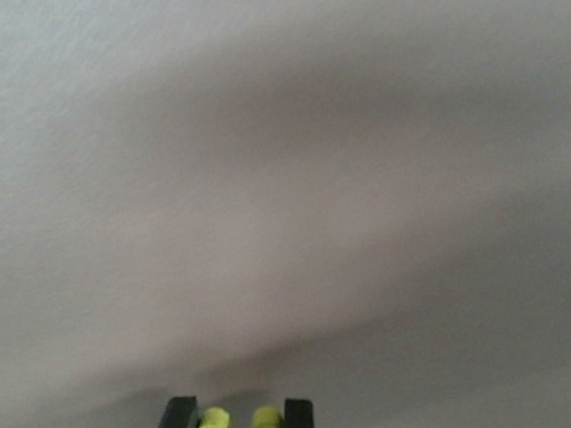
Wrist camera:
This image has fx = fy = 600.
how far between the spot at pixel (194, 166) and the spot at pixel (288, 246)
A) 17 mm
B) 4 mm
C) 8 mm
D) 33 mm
D) 33 mm
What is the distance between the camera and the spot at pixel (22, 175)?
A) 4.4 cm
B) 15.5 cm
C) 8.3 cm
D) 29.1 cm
B) 15.5 cm
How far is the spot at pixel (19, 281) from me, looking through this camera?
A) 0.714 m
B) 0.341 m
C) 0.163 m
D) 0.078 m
C) 0.163 m
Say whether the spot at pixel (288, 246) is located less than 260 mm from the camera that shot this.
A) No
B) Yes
B) Yes
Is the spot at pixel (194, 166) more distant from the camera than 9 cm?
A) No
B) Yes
B) Yes
